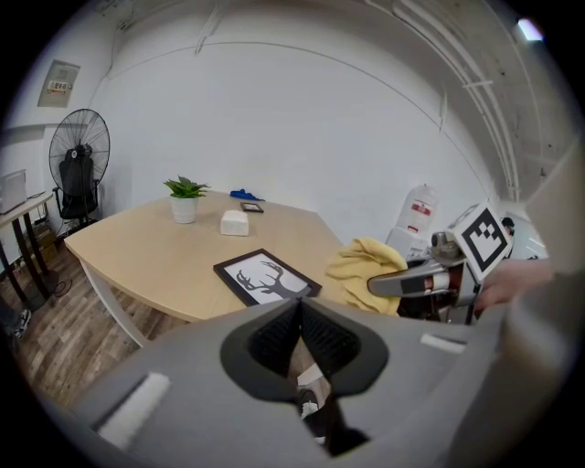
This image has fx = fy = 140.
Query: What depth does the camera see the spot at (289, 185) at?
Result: 41.8 in.
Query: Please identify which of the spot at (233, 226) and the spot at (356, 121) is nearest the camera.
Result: The spot at (233, 226).
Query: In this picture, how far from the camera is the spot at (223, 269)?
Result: 10.9 in.
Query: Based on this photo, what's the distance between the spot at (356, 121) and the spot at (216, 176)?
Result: 48.4 in.
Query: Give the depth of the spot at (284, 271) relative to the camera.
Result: 13.0 in.
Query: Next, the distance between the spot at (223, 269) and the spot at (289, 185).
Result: 36.1 in.
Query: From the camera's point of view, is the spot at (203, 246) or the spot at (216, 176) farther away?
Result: The spot at (216, 176).
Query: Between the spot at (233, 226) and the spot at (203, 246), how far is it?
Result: 4.6 in.
